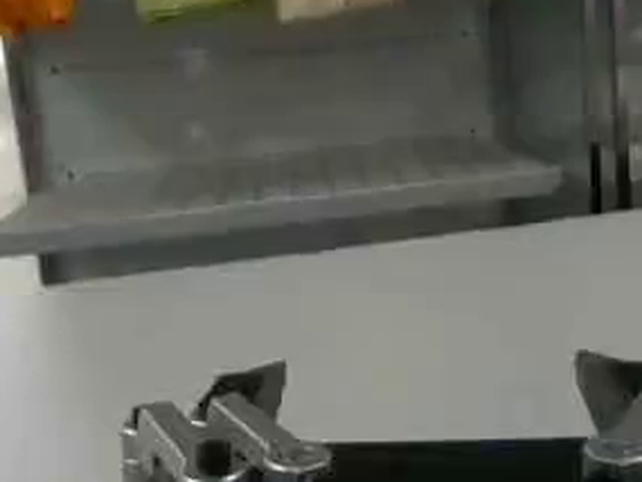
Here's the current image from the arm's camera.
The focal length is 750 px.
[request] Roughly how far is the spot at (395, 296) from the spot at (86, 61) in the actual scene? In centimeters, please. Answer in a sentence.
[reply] Taking depth into account, the spot at (395, 296) and the spot at (86, 61) are 114.5 cm apart.
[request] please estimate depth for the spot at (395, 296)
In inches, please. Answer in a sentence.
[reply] The camera is separated from the spot at (395, 296) by 19.7 in.
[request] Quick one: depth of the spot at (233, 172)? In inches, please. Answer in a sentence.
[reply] Along the camera's viewing axis, the spot at (233, 172) is 54.7 in out.
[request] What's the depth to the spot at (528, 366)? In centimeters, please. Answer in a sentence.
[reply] The estimated depth of the spot at (528, 366) from the camera is 37.4 cm.
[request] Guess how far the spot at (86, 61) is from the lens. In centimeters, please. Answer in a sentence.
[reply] The distance from the camera to the spot at (86, 61) is 146.6 cm.
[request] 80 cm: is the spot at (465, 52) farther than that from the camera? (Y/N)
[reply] Y
